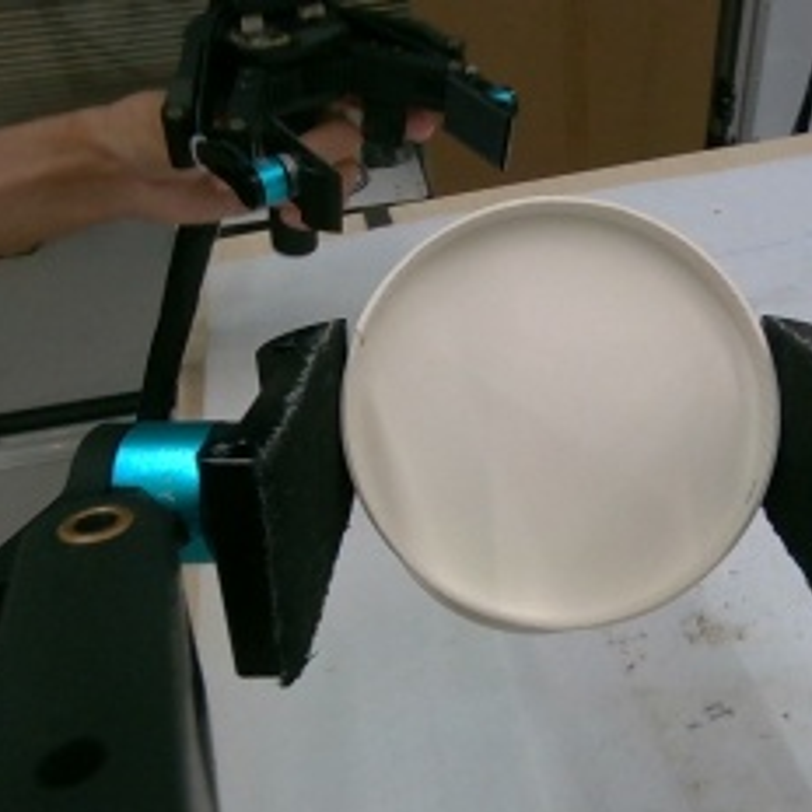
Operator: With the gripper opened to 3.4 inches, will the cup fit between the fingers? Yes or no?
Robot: yes
